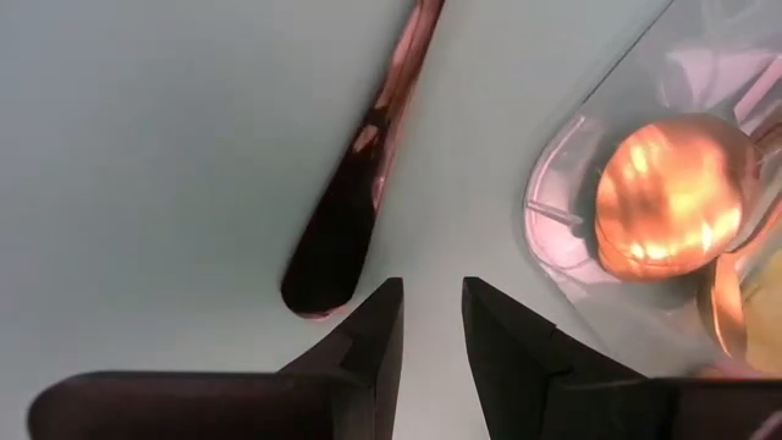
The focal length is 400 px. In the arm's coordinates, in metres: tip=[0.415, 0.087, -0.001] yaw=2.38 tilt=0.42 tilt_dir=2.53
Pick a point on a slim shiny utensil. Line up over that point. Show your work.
Slim shiny utensil: pixel (330, 254)
Spot straight below the gripper: (410, 275)
Gap right in the image ≈ -0.025 m
Gap up in the image ≈ 0.010 m
Image right, in the arm's axes = (cos(yaw), sin(yaw)) = (cos(2.38), sin(2.38)) = (-0.724, 0.690)
Image up, in the arm's axes = (-sin(yaw), cos(yaw)) = (-0.690, -0.724)
Move = gap right × image right + gap up × image up = -0.025 × (-0.724, 0.690) + 0.010 × (-0.690, -0.724) = (0.011, -0.024) m
Goal = tip + move = (0.415, 0.087) + (0.011, -0.024) = (0.426, 0.063) m
Distance to move = √(0.011² + (-0.024)²) = 0.026 m
Lined up already (within 0.02 m)? 0.026 ≥ 0.02, so no
